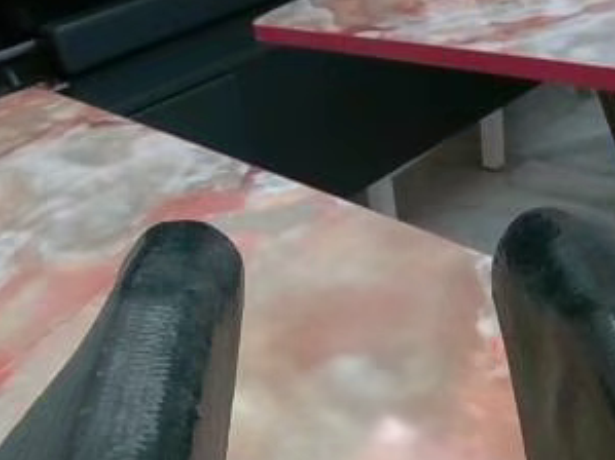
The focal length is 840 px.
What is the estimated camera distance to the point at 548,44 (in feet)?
2.053

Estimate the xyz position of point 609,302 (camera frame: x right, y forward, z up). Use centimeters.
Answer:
(2.9, 8.0, -0.7)

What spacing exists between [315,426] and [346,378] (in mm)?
28

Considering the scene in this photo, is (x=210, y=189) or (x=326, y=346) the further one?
(x=210, y=189)

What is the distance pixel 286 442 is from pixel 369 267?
0.118 metres

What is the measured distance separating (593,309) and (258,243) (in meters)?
0.373

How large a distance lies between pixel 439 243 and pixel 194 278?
33.8 centimetres

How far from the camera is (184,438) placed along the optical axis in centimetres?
6.3

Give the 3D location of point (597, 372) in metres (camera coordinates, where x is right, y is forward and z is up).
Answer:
(0.026, 0.073, -0.013)

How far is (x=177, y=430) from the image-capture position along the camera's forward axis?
0.209ft

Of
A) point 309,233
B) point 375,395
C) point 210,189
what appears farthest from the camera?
point 210,189

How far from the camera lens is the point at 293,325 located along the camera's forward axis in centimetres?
38.0

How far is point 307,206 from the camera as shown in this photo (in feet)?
1.559

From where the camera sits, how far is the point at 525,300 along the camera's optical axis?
9.5cm

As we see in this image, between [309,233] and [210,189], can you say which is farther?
[210,189]

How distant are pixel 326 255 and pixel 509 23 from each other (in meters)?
0.358

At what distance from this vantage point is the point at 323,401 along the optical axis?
33.2 centimetres

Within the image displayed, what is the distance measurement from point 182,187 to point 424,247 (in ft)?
0.596

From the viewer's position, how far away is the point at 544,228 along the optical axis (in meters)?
0.098

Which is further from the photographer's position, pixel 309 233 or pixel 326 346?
pixel 309 233

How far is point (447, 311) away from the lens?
36.9 centimetres

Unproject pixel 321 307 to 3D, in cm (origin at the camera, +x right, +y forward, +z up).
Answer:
(0.6, 38.7, -3.6)

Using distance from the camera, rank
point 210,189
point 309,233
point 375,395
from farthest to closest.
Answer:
1. point 210,189
2. point 309,233
3. point 375,395
